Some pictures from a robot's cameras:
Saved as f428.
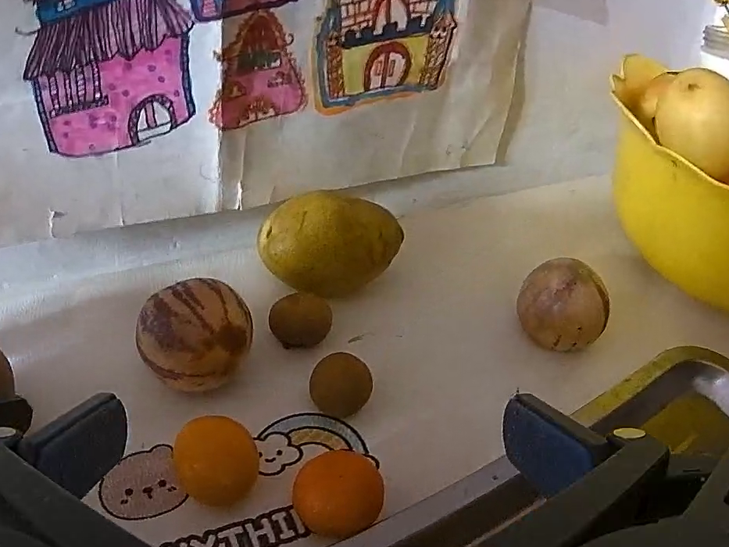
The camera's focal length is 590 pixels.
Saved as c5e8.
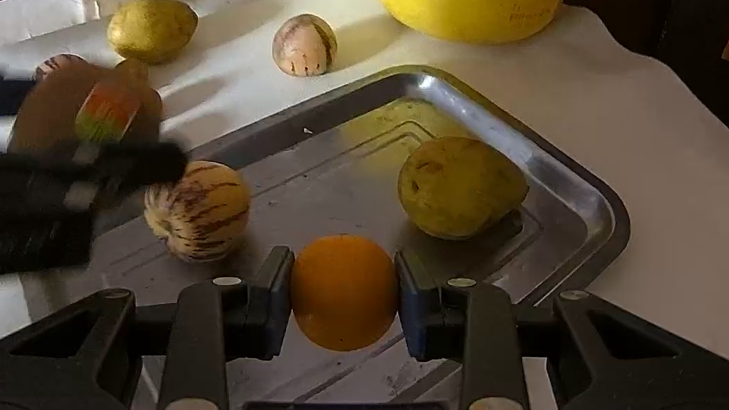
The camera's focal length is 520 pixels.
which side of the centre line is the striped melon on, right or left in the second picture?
Left.

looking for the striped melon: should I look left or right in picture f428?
Left.

